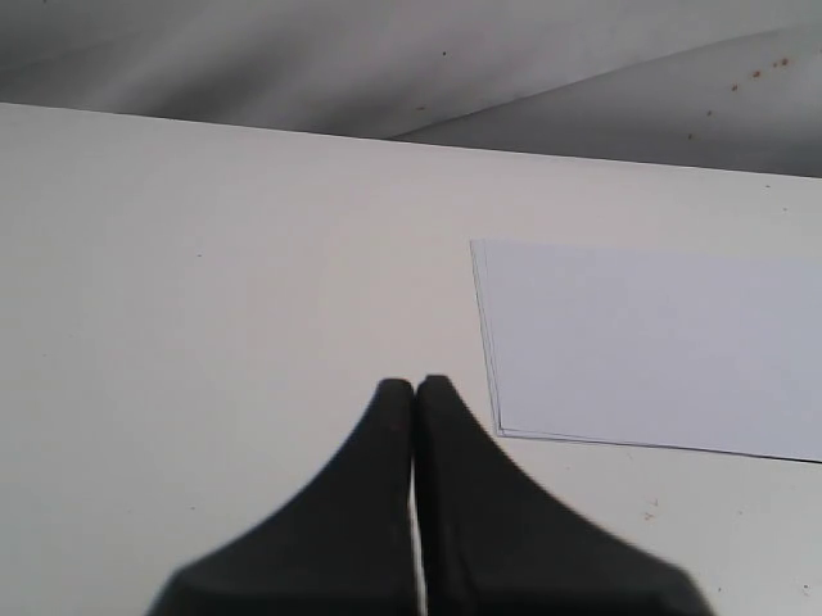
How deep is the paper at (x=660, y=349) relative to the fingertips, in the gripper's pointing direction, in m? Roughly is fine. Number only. 0.28
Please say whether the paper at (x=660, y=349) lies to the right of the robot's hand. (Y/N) Y
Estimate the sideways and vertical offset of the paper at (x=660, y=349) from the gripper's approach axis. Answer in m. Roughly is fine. right by 0.16 / down by 0.12
